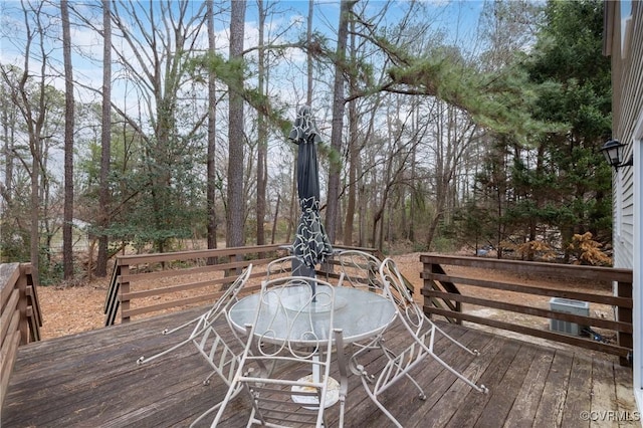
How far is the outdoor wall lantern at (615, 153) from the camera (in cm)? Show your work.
Opposite edges: (608, 140), (625, 167)
Actual size ≈ 29.8 cm
Size in pixels = √((625 - 608)² + (167 - 140)²) = 32 px
Focal length ≈ 330 px
Distance from the camera = focal length · actual size / size in pixels = 330 · 29.8 / 32 = 307.3 cm
